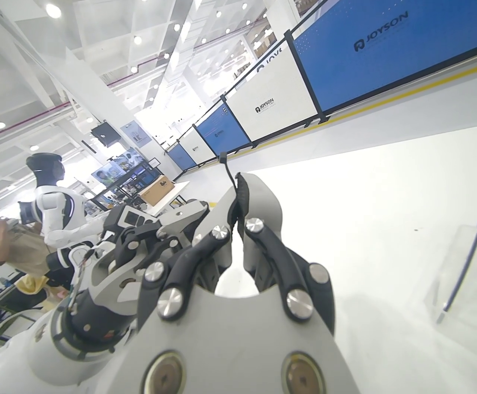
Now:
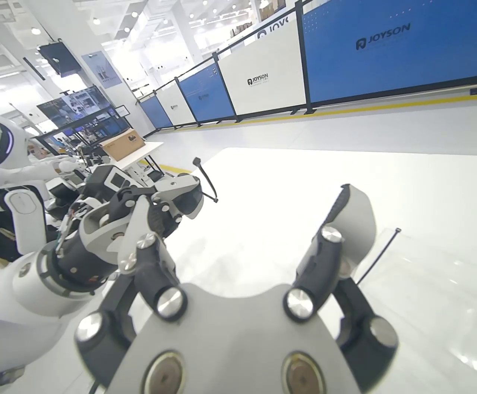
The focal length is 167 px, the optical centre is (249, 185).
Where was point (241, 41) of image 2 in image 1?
[243, 79]
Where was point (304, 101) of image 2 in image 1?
[315, 112]
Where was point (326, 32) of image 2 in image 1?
[319, 47]
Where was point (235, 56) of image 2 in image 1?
[240, 93]
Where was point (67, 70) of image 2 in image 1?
[111, 141]
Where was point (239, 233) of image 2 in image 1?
hidden
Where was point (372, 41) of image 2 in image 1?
[370, 40]
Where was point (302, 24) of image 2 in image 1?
[295, 48]
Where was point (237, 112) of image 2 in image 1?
[251, 139]
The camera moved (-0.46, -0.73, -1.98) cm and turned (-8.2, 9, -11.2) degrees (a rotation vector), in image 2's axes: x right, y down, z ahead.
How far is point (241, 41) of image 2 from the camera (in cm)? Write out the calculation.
In image 1: (243, 79)
Lens distortion: small
With the camera's turn undone = (243, 79) rotated by (8.2, -9, 11.2) degrees = (240, 39)
Parallax in y = 39 - 41 = -2 px, too small to triangulate
Estimated depth ≈ 219.4 cm
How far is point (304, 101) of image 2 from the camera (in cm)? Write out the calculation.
In image 1: (315, 112)
Lens distortion: small
With the camera's turn undone = (315, 112) rotated by (8.2, -9, 11.2) degrees = (305, 99)
Parallax in y = 99 - 101 = -2 px, too small to triangulate
Estimated depth ≈ 218.7 cm
